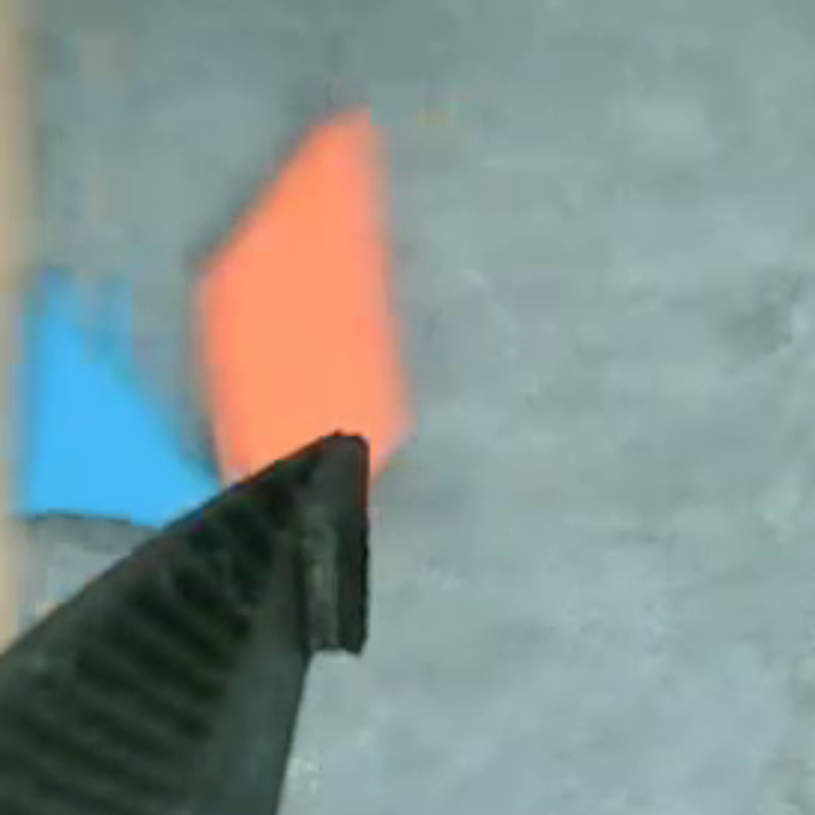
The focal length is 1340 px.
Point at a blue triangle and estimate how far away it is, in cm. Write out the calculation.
Position in the image: (85, 410)
Edges: (114, 288), (114, 517)
Span in the image = 517 − 288 = 229 px
True span ≈ 3.5 cm
Depth = focal length × true span ÷ span in the image = 1340 × 3.5 ÷ 229 = 20.5 cm
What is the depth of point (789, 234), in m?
0.208
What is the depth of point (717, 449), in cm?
20.9
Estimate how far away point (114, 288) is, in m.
0.207
